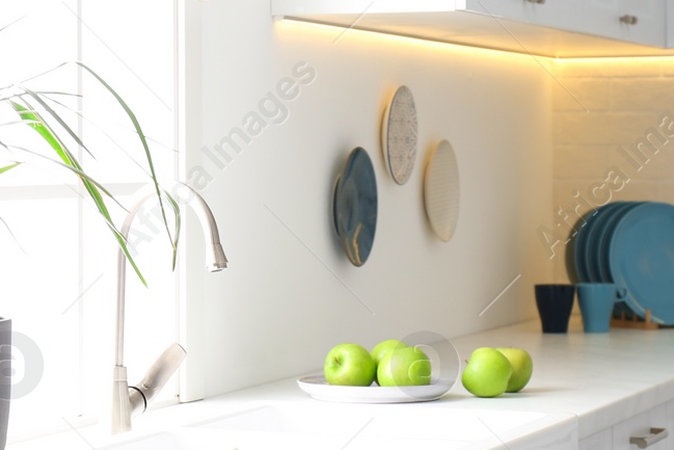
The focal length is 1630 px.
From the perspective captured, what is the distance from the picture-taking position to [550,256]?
15.0ft

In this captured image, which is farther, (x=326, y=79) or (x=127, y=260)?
(x=326, y=79)

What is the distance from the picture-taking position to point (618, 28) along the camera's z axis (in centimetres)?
387

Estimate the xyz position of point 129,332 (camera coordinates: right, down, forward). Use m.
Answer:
(-0.34, 0.18, 2.69)

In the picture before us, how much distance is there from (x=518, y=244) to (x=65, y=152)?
8.88ft

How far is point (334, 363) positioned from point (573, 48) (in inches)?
67.2

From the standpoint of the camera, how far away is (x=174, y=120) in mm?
2728

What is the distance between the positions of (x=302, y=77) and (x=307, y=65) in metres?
0.03

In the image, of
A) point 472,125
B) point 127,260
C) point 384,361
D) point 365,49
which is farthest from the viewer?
point 472,125

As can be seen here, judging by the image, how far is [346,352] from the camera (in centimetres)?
285

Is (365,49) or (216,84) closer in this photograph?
(216,84)

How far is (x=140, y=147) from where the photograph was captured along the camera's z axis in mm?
2713

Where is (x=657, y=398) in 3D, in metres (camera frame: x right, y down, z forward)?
(0.59, 0.32, 3.06)

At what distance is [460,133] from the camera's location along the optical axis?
389 cm

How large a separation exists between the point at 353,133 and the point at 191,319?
0.70 metres

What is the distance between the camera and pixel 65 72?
2.54 m

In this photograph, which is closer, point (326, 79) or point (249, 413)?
point (249, 413)

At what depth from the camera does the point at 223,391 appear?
287 cm

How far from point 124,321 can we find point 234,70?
2.33 ft

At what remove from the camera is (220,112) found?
9.32 feet

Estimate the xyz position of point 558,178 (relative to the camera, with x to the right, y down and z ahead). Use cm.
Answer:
(62, -13, 466)

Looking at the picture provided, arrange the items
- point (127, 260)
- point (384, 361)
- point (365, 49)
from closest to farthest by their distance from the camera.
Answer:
point (127, 260), point (384, 361), point (365, 49)

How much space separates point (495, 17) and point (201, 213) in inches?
40.0
